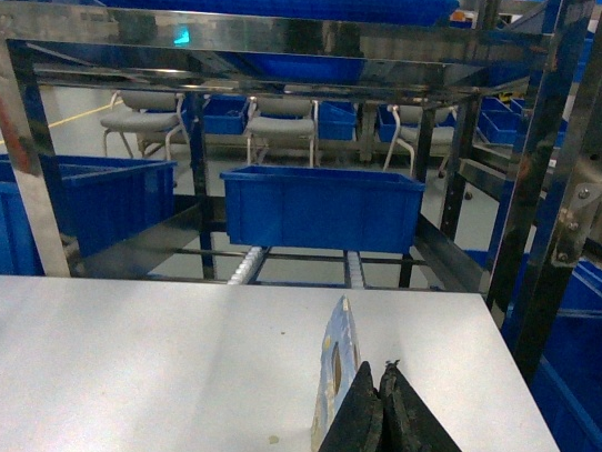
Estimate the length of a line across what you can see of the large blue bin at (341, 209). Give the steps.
True span ~ 45.6 cm
Endpoints: (225, 203), (418, 213)
Apparent span = sqrt((418 - 225)**2 + (213 - 203)**2) = 193 px
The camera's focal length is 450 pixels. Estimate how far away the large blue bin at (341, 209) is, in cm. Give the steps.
Depth = focal length * true span / apparent span = 450 * 45.6 / 193 = 106.3 cm
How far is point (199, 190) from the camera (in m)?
1.347
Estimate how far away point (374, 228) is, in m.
1.059
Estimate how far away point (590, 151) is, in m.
0.582
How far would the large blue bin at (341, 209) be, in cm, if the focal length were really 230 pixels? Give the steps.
Depth = focal length * true span / apparent span = 230 * 45.6 / 193 = 54.3 cm
